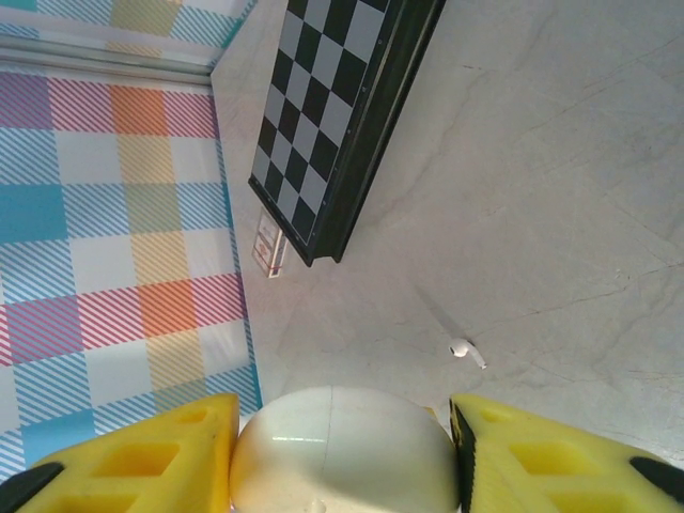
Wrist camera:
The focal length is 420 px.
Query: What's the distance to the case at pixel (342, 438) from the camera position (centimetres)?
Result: Its depth is about 8 centimetres.
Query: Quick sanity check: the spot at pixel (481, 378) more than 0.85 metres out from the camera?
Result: Nope.
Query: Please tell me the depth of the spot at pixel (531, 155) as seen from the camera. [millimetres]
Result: 291 millimetres from the camera.
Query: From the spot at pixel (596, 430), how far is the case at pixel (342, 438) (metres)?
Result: Roughly 0.27 metres in a straight line.
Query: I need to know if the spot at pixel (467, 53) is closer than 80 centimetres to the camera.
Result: Yep.
